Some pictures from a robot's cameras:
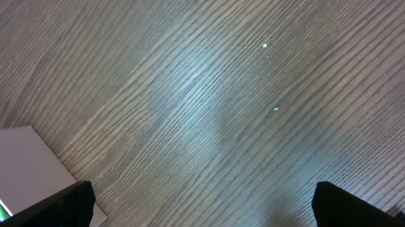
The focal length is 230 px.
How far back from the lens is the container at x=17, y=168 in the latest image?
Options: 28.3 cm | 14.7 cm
28.3 cm

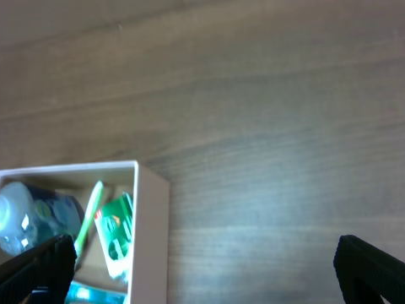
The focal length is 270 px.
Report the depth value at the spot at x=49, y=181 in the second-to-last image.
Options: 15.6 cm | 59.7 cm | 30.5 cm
30.5 cm

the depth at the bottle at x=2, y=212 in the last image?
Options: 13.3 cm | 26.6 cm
26.6 cm

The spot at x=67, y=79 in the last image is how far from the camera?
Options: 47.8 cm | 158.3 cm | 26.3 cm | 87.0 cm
47.8 cm

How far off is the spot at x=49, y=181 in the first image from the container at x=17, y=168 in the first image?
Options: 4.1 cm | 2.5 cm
4.1 cm

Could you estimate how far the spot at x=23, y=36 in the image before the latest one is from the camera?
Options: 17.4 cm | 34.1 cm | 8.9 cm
34.1 cm

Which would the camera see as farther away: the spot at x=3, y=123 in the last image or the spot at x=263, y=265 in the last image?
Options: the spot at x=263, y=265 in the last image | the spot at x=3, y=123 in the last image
the spot at x=3, y=123 in the last image

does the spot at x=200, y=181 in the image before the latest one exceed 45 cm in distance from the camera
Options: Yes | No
No

